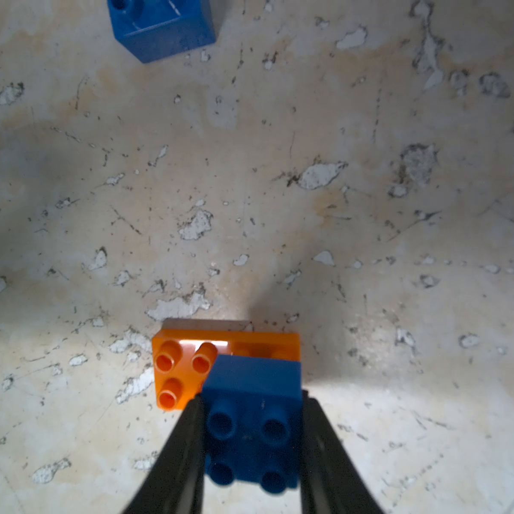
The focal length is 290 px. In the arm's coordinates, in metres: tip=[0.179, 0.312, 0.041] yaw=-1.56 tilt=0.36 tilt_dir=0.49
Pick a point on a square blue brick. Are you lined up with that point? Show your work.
Square blue brick: pixel (254, 427)
Going straight down, the gripper lands at: (244, 415)
Gap right in the picture ~ 0.004 m
Gap up in the picture ~ 0.005 m (as if seen from straight overhead; perspective puts the point's pixel below the landing spot)
Picture right, in the arm's axes = (cos(yaw), sin(yaw)) = (cos(-1.56), sin(-1.56)) = (0.011, -1.000)
Picture up, in the arm's axes = (-sin(yaw), cos(yaw)) = (1.000, 0.011)
Move = gap right * picture right + gap up * picture up = 0.004 * (0.011, -1.000) + 0.005 * (1.000, 0.011) = (0.005, -0.004) m
Goal = tip + move = (0.179, 0.312) + (0.005, -0.004) = (0.184, 0.308) m
Distance to move = sqrt(0.005**2 + (-0.004)**2) = 0.006 m
Lined up (within 0.02 m)? 0.006 < 0.02, so yes
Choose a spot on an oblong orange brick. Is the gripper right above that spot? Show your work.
Oblong orange brick: pixel (176, 369)
Going straight down, the gripper lands at: (244, 415)
Gap right in the picture ~ -0.032 m
Gap up in the picture ~ 0.001 m
Picture right, in the arm's axes = (cos(yaw), sin(yaw)) = (cos(-1.56), sin(-1.56)) = (0.011, -1.000)
Picture up, in the arm's axes = (-sin(yaw), cos(yaw)) = (1.000, 0.011)
Move = gap right * picture right + gap up * picture up = -0.032 * (0.011, -1.000) + 0.001 * (1.000, 0.011) = (0.001, 0.032) m
Goal = tip + move = (0.179, 0.312) + (0.001, 0.032) = (0.180, 0.344) m
Distance to move = sqrt(0.001**2 + 0.032**2) = 0.032 m
Lined up (within 0.02 m)? 0.032 >= 0.02, so no
